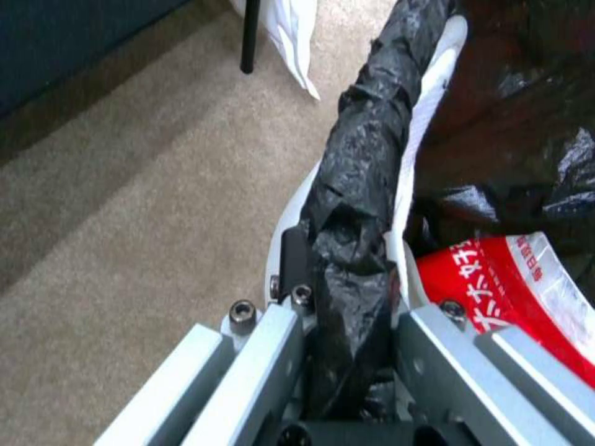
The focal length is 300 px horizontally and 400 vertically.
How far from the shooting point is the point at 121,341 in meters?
0.382

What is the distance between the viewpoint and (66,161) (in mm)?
444

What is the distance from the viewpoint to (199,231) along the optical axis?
460mm

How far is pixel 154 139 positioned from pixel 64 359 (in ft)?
0.879

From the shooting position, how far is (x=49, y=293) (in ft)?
1.247

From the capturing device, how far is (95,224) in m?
0.424

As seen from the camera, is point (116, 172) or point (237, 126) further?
point (237, 126)

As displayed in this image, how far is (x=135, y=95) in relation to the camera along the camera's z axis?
0.516m

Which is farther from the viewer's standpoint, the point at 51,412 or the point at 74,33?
the point at 51,412

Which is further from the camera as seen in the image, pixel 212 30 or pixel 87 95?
pixel 212 30

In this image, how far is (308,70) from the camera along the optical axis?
25.30 inches

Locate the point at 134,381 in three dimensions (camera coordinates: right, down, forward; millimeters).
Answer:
(-200, 148, 371)

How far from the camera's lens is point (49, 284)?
384 millimetres

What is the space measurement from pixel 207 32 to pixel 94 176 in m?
0.312

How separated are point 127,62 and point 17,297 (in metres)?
0.330

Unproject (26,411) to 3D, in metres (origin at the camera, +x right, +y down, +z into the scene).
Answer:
(-0.301, 0.159, 0.335)

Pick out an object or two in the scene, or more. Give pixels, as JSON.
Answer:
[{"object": "red snack wrapper", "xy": [514, 291]}]

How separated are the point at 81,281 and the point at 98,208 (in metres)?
0.083
